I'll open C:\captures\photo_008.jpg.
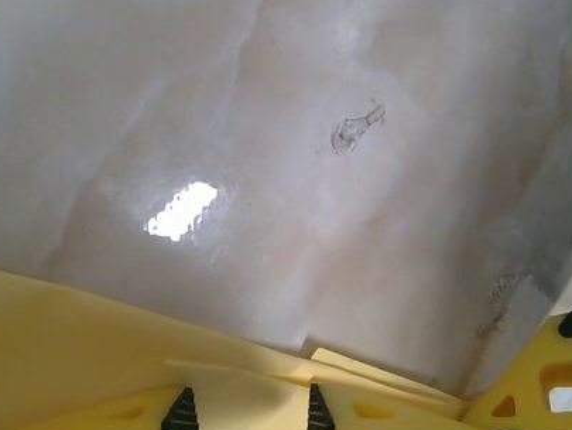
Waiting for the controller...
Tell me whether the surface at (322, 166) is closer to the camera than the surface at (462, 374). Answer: Yes
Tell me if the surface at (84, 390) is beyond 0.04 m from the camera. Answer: Yes
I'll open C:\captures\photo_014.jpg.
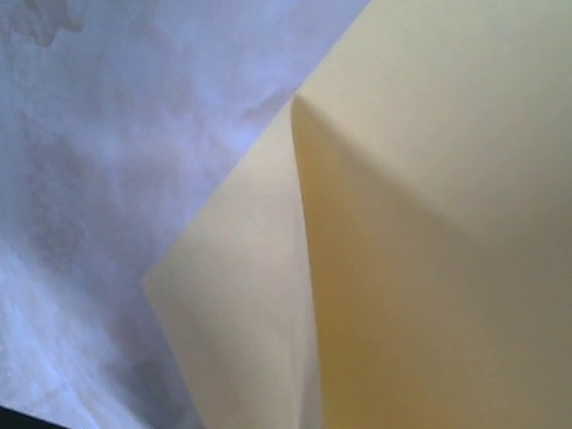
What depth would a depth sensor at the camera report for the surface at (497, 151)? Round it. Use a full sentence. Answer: The scene depth at the surface at (497, 151) is 0.08 m.
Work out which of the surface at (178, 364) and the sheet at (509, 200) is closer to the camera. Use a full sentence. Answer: Weighing the surface at (178, 364) against the sheet at (509, 200) for camera distance, the nearer is the sheet at (509, 200).
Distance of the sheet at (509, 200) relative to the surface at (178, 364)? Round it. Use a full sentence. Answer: The distance from the surface at (178, 364) to the sheet at (509, 200) is 0.11 m.
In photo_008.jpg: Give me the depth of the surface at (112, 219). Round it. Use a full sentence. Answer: The surface at (112, 219) is at a depth of 0.08 m.
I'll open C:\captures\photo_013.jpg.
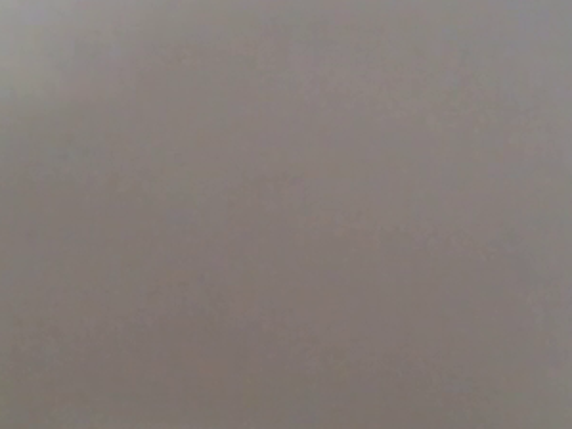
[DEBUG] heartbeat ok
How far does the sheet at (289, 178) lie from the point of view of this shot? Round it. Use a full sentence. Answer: The camera's distance to the sheet at (289, 178) comes out to 0.09 m.
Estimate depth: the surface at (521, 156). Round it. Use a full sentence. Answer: The surface at (521, 156) appears at a camera distance of 0.09 m.
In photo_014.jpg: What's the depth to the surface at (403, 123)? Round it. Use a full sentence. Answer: The surface at (403, 123) lies at roughly 0.09 m from the camera.
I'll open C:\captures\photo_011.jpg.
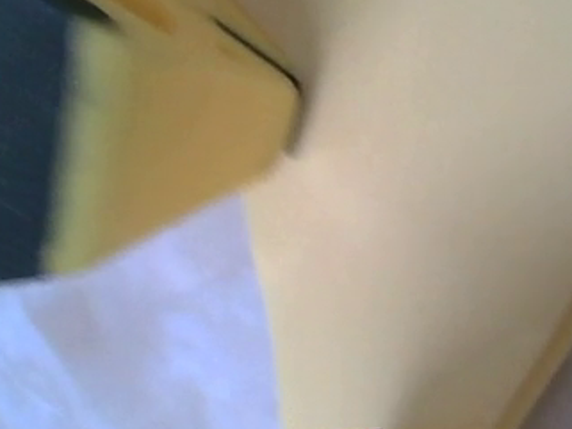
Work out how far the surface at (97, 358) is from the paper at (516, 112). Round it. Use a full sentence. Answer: The 3D distance between the surface at (97, 358) and the paper at (516, 112) comes to 0.11 m.
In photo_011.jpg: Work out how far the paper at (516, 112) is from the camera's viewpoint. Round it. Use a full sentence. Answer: The camera sees the paper at (516, 112) at a depth of 0.09 m.
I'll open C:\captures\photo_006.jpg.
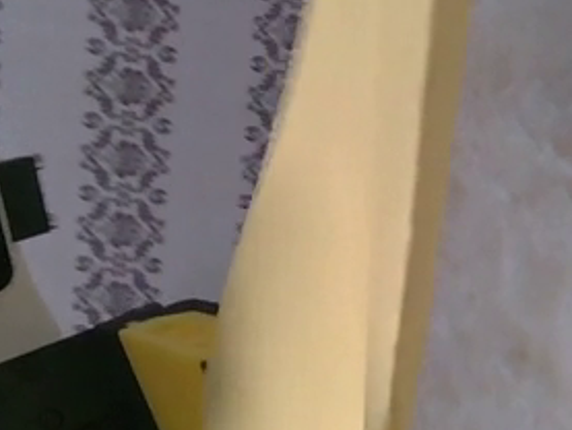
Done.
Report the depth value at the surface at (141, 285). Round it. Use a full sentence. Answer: The surface at (141, 285) sits 0.72 m from the camera.
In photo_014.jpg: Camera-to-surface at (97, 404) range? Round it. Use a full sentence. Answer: The image puts the surface at (97, 404) at a depth of 0.22 m.
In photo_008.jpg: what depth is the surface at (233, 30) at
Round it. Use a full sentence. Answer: The camera's distance to the surface at (233, 30) comes out to 0.08 m.
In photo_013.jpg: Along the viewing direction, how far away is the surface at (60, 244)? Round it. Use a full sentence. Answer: The surface at (60, 244) has a depth from the camera of 0.09 m.
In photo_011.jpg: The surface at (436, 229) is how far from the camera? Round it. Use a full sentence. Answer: The distance between the lens and the surface at (436, 229) is 0.10 m.
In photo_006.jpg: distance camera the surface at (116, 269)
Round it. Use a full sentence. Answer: Relative to the camera, the surface at (116, 269) sits at a depth of 0.71 m.
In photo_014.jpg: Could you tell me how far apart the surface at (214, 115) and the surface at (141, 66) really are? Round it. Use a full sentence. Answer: The surface at (141, 66) lies at a distance from the surface at (214, 115) of about 0.03 m.
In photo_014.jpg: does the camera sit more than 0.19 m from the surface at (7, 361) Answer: Yes
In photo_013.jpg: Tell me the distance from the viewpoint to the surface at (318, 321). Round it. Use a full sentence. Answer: From where the picture was taken, the surface at (318, 321) is about 0.09 m away.
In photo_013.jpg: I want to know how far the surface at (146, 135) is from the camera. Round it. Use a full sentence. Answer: From the lens, the surface at (146, 135) is about 0.09 m away.
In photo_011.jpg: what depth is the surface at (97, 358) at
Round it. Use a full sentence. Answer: The surface at (97, 358) lies at roughly 0.16 m from the camera.
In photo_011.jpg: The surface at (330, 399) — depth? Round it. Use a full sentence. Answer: The surface at (330, 399) is at a depth of 0.11 m.
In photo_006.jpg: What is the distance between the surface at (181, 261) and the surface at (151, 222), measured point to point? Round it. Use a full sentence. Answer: distance from the surface at (181, 261) to the surface at (151, 222) is roughly 0.04 m
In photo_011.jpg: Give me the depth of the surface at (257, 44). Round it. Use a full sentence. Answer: The distance between the lens and the surface at (257, 44) is 0.11 m.
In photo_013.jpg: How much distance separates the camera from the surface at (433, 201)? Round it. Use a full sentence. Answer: Measured from the camera, the surface at (433, 201) is 0.09 m away.
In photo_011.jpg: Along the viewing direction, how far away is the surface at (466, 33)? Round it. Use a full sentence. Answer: By my estimate, the surface at (466, 33) is 0.09 m from the camera.
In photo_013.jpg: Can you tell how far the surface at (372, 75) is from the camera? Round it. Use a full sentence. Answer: The z-distance from the camera to the surface at (372, 75) is 0.09 m.
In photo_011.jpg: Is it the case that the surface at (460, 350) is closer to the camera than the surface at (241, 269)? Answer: Yes
